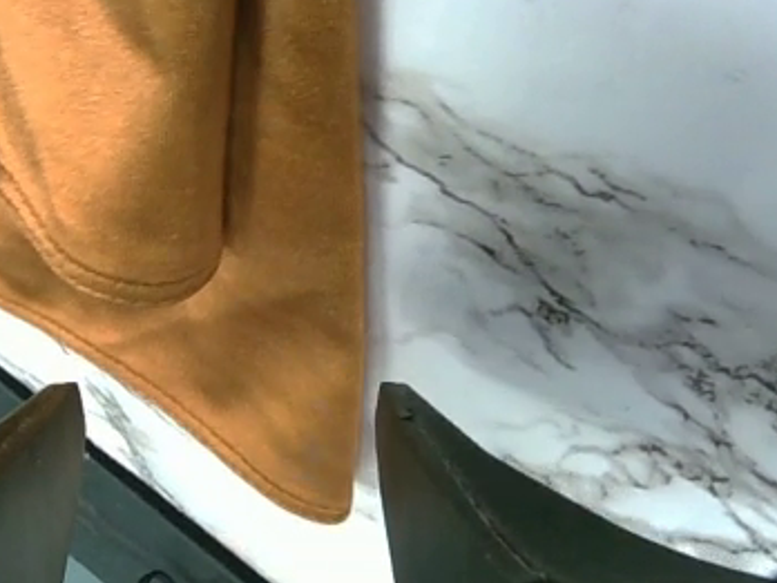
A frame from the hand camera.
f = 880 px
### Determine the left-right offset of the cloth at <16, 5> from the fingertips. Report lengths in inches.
left by 1.3 in

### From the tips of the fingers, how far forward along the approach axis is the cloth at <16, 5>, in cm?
4.4 cm

